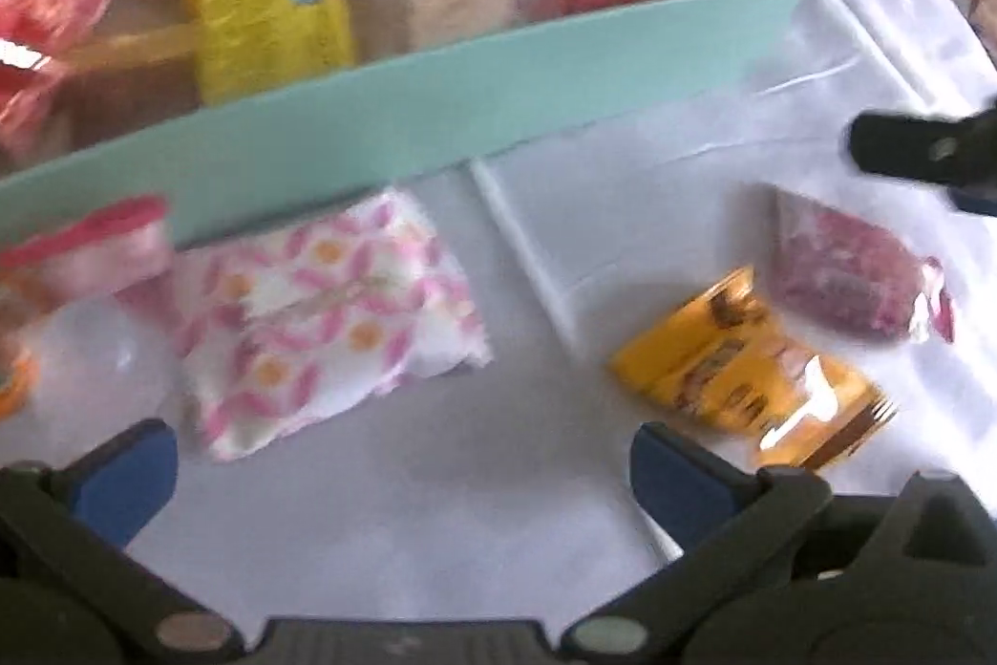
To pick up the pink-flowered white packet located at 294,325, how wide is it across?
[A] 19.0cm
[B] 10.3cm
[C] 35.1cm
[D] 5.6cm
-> D
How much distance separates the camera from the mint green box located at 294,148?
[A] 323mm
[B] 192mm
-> B
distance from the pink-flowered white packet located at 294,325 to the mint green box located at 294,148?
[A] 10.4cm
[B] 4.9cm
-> B
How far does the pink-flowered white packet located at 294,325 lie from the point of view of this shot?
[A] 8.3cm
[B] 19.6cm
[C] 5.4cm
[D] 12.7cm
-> B
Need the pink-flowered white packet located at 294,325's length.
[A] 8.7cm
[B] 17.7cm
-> A
